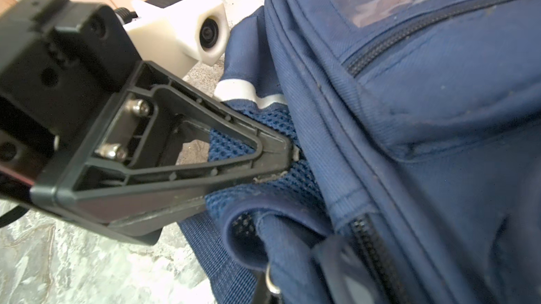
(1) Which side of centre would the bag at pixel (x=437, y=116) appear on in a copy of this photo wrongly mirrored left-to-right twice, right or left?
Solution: right
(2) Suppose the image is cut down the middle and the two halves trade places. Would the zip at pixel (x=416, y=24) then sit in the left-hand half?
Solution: yes
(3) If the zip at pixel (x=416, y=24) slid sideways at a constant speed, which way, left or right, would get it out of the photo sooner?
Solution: right
